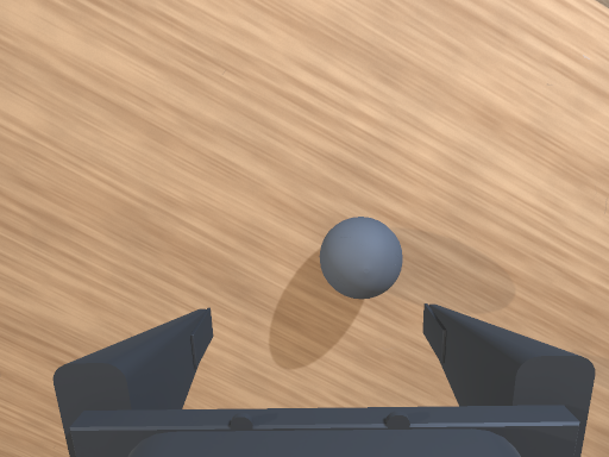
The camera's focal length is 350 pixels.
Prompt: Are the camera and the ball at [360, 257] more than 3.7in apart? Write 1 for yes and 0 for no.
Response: 1

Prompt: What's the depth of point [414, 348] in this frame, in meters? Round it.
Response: 0.26m.

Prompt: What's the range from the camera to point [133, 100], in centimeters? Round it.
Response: 23cm.

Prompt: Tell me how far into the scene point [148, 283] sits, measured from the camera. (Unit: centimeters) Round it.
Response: 26cm.

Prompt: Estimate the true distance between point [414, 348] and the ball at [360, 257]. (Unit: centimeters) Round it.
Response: 11cm.

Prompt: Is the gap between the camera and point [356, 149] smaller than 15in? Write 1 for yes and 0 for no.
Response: 1

